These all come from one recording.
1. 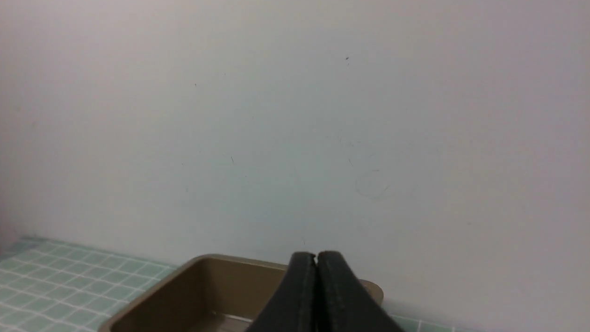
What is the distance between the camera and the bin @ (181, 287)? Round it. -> About 64 centimeters
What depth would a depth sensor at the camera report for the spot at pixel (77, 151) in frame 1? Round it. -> About 86 centimeters
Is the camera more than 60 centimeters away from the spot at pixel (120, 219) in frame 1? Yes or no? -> Yes
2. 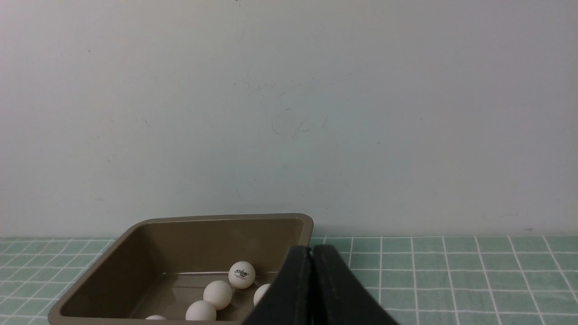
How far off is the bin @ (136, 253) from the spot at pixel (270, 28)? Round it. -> About 41 centimeters
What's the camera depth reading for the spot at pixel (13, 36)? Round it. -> About 67 centimeters
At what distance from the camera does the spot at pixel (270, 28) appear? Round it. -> About 58 centimeters
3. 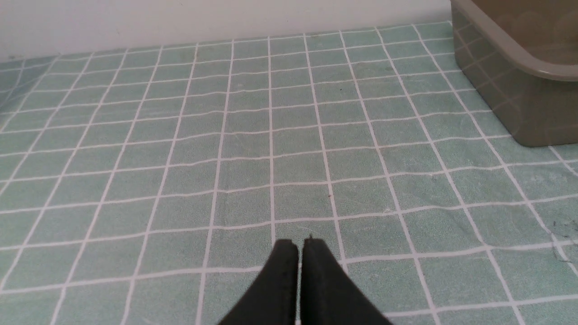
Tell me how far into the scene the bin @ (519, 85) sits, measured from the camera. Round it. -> About 31 centimeters
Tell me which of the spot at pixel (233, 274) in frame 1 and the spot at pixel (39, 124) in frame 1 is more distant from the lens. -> The spot at pixel (39, 124) in frame 1
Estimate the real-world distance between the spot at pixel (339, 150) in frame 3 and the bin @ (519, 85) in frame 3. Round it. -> About 15 centimeters
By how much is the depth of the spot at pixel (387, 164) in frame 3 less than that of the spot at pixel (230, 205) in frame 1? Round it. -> 41 centimeters
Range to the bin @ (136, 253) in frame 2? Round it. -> About 66 centimeters
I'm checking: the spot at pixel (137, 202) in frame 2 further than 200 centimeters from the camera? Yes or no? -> No
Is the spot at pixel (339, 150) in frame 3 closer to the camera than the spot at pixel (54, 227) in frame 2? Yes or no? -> Yes
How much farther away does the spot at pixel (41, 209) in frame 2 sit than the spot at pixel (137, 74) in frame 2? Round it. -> About 18 centimeters
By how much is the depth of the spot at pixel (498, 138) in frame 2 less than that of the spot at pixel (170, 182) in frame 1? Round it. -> 19 centimeters
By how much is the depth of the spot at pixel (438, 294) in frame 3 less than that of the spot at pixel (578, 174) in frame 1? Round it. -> 28 centimeters
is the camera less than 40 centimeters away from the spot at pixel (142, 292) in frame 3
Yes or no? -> Yes
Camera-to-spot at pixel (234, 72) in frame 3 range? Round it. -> About 47 centimeters
